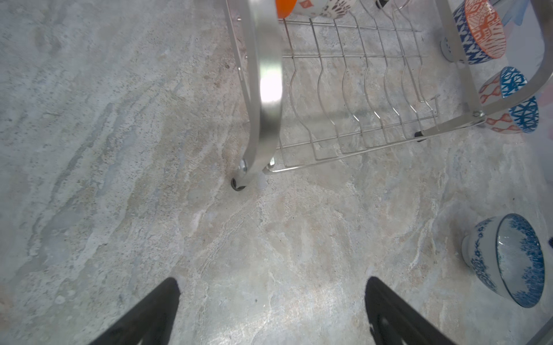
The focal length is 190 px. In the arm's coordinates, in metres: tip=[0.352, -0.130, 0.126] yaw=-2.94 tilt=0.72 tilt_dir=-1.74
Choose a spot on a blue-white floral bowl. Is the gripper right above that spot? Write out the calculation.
Blue-white floral bowl: pixel (502, 248)
Going straight down, the gripper lands at: (236, 250)
Offset right in the picture ≈ 0.344 m
Offset up in the picture ≈ -0.008 m
Picture right, in the arm's axes = (cos(yaw), sin(yaw)) = (cos(-2.94), sin(-2.94)) = (-0.980, -0.200)
Picture up, in the arm's axes = (-sin(yaw), cos(yaw)) = (0.200, -0.980)
Move = offset right × picture right + offset up × picture up = 0.344 × (-0.980, -0.200) + (-0.008) × (0.200, -0.980) = (-0.339, -0.061) m
Target = tip + move = (0.352, -0.130) + (-0.339, -0.061) = (0.013, -0.191) m
Length of the move = √((-0.339)² + (-0.061)²) = 0.344 m
Lined up (within 0.02 m)? 0.344 ≥ 0.02, so no
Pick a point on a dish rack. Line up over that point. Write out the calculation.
Dish rack: pixel (331, 109)
Going straight down, the gripper lands at: (236, 250)
Offset right in the picture ≈ 0.126 m
Offset up in the picture ≈ 0.170 m
Picture right, in the arm's axes = (cos(yaw), sin(yaw)) = (cos(-2.94), sin(-2.94)) = (-0.980, -0.200)
Picture up, in the arm's axes = (-sin(yaw), cos(yaw)) = (0.200, -0.980)
Move = offset right × picture right + offset up × picture up = 0.126 × (-0.980, -0.200) + 0.170 × (0.200, -0.980) = (-0.089, -0.192) m
Target = tip + move = (0.352, -0.130) + (-0.089, -0.192) = (0.263, -0.322) m
Length of the move = √((-0.089)² + (-0.192)²) = 0.212 m
Lined up before moving (within 0.02 m)? 0.212 ≥ 0.02, so no
